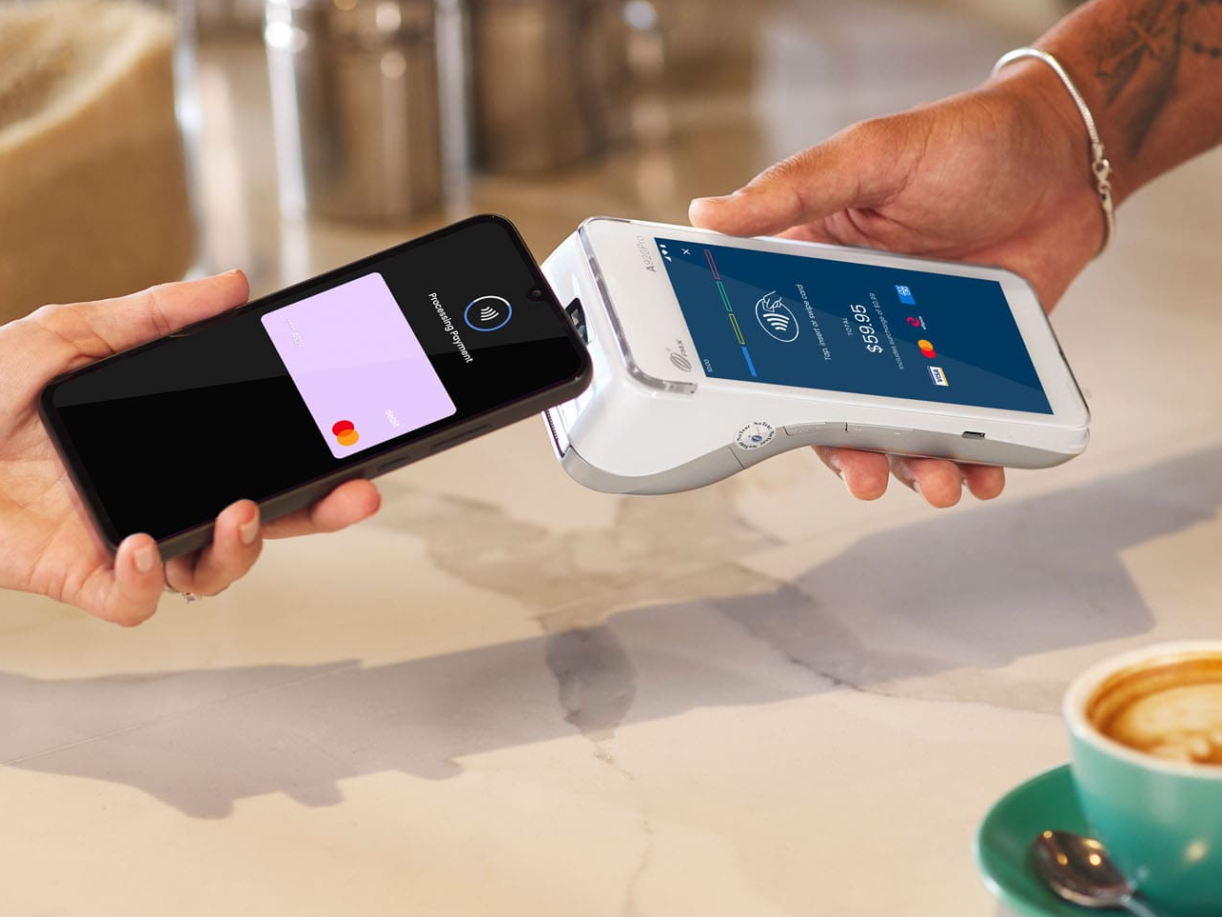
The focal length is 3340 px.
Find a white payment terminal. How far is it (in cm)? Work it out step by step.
Pixel: (798, 359)
Opposite edges: (587, 346), (1069, 372)
Apparent span = √((1069 − 587)² + (372 − 346)²) = 483 px
Actual span ≈ 14.8 cm
Distance = focal length × actual span / apparent span = 3340 × 14.8 / 483 = 102.3 cm
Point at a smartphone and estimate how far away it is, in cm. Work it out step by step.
Pixel: (316, 386)
Opposite edges: (71, 468), (557, 302)
Apparent span = √((557 − 71)² + (468 − 302)²) = 514 px
Actual span ≈ 15.3 cm
Distance = focal length × actual span / apparent span = 3340 × 15.3 / 514 = 99.4 cm
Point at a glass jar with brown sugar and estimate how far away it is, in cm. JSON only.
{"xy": [6, 46], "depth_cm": 122.5}
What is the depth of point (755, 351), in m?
1.01
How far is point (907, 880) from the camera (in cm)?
93.5
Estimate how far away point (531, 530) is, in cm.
114.6
